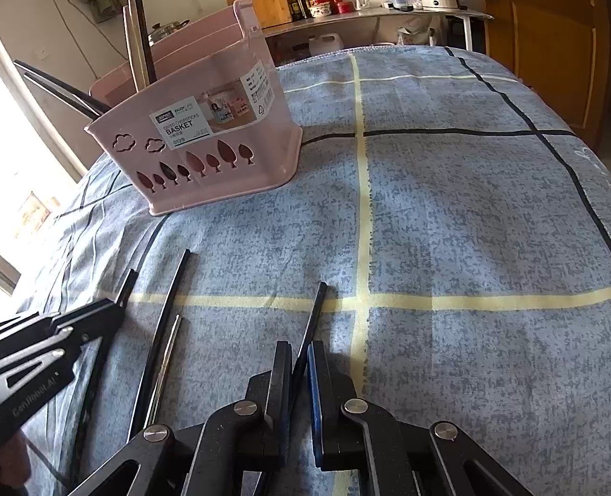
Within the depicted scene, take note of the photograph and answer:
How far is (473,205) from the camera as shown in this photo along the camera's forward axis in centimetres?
15.0

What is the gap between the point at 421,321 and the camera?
11.9cm

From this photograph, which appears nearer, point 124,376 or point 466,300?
point 466,300

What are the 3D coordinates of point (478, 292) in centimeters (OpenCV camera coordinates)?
(8.2, 1.9, 11.8)

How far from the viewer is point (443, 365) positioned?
0.341ft

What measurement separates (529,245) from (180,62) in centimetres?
26.4

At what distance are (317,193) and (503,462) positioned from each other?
0.183m

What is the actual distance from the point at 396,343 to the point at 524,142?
7.91 inches

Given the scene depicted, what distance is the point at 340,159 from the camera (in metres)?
0.210

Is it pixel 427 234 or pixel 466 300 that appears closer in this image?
pixel 466 300

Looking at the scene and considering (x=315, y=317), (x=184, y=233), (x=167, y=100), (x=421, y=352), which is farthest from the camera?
(x=184, y=233)

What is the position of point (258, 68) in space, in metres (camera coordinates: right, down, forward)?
(-0.031, -0.127, 0.174)

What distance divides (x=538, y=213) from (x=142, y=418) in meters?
0.262

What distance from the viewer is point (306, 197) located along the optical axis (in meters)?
0.190

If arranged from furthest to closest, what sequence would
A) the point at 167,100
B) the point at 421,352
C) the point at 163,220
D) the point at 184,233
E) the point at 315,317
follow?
the point at 163,220
the point at 184,233
the point at 167,100
the point at 315,317
the point at 421,352

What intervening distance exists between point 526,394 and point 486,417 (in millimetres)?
22

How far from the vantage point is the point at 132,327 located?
0.166 meters

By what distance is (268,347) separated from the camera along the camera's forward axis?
0.433 ft

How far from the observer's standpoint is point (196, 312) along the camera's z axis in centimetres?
15.9

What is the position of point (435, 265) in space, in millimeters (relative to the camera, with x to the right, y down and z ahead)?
(65, 8, 134)

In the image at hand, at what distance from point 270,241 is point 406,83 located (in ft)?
0.852

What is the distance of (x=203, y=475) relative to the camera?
46 millimetres

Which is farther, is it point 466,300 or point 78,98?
point 78,98
